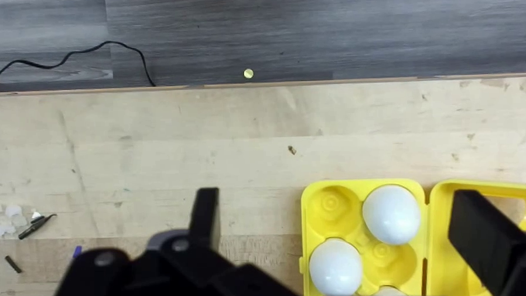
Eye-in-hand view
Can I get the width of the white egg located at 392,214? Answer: 45 mm, roughly.
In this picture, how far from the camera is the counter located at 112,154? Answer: The depth is 393 mm.
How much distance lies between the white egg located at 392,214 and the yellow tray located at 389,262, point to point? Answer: Straight line: 65 mm.
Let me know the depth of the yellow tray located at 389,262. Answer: Looks like 381 mm.
